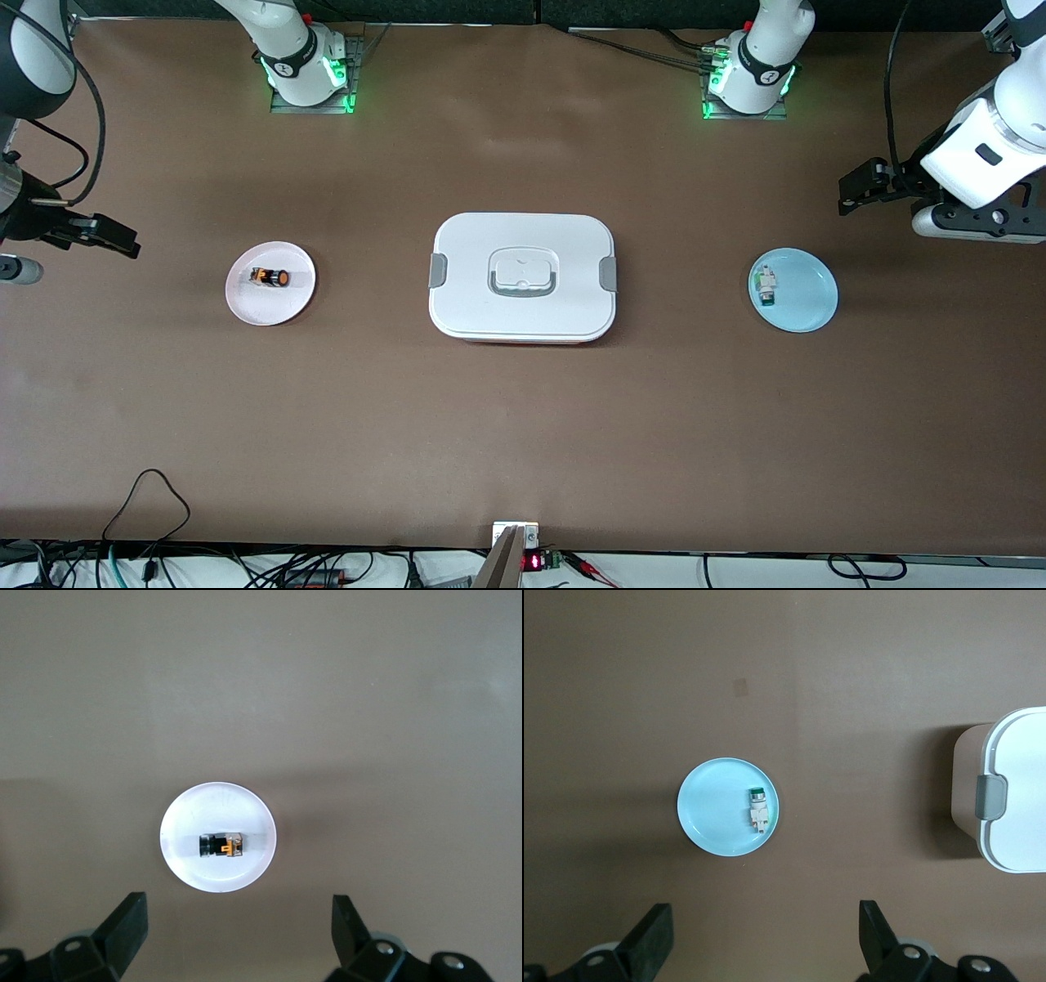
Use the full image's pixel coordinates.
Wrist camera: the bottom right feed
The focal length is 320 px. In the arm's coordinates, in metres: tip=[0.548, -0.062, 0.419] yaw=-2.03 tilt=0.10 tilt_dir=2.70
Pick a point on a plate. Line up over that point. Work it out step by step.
Plate: pixel (708, 815)
Where the gripper would land: (781, 778)
Error right in the image ≈ -0.136 m
Error up in the image ≈ -0.065 m
Image right, in the arm's axes = (cos(yaw), sin(yaw)) = (cos(-2.03), sin(-2.03)) = (-0.443, -0.896)
Image up, in the arm's axes = (-sin(yaw), cos(yaw)) = (0.896, -0.443)
Move = error right × image right + error up × image up = -0.136 × (-0.443, -0.896) + (-0.065) × (0.896, -0.443) = (0.002, 0.151) m
New position = tip + move = (0.548, -0.062) + (0.002, 0.151) = (0.550, 0.089) m
Distance to move = √(0.002² + 0.151²) = 0.151 m
Lined up before moving (within 0.02 m)? 0.151 ≥ 0.02, so no
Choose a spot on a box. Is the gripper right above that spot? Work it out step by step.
Box: pixel (1014, 802)
Where the gripper would land: (781, 778)
Error right in the image ≈ 0.328 m
Error up in the image ≈ -0.014 m
Image right, in the arm's axes = (cos(yaw), sin(yaw)) = (cos(-2.03), sin(-2.03)) = (-0.443, -0.896)
Image up, in the arm's axes = (-sin(yaw), cos(yaw)) = (0.896, -0.443)
Move = error right × image right + error up × image up = 0.328 × (-0.443, -0.896) + (-0.014) × (0.896, -0.443) = (-0.158, -0.288) m
New position = tip + move = (0.548, -0.062) + (-0.158, -0.288) = (0.390, -0.350) m
Distance to move = √((-0.158)² + (-0.288)²) = 0.328 m
Lined up (within 0.02 m)? 0.328 ≥ 0.02, so no
